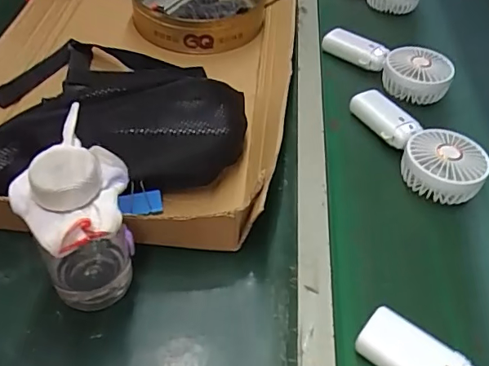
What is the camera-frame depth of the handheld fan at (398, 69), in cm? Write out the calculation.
Edges: (321, 46), (452, 81)
Actual size across the view ≈ 18.9 cm
Apparent size = √((452 − 321)² + (81 − 46)²) = 136 px
Focal length ≈ 490 px
Depth = focal length × actual size / apparent size = 490 × 18.9 / 136 = 68.1 cm
